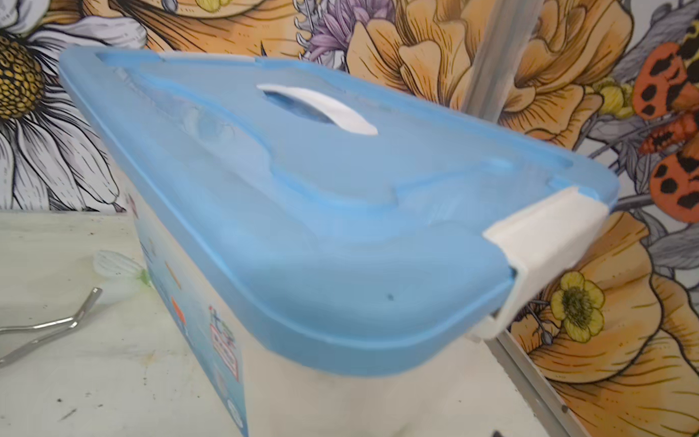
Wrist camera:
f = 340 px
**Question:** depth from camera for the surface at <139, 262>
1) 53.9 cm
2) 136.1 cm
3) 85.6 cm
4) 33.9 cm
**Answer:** 4)

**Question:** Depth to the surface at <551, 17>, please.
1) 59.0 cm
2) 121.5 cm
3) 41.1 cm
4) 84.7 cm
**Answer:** 3)

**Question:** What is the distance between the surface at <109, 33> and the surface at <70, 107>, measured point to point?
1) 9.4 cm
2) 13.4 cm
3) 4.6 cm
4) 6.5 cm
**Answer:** 1)

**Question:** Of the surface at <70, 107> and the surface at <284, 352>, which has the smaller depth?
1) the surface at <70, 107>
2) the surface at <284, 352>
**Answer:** 2)

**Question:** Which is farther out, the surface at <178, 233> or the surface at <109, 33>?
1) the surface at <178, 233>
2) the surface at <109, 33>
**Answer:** 2)

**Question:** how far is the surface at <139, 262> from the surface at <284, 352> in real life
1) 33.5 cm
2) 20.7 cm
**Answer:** 1)

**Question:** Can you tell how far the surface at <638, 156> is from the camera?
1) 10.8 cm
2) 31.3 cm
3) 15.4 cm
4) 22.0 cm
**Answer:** 2)

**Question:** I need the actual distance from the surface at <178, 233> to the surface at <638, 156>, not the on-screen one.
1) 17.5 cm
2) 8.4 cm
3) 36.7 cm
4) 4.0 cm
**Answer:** 3)

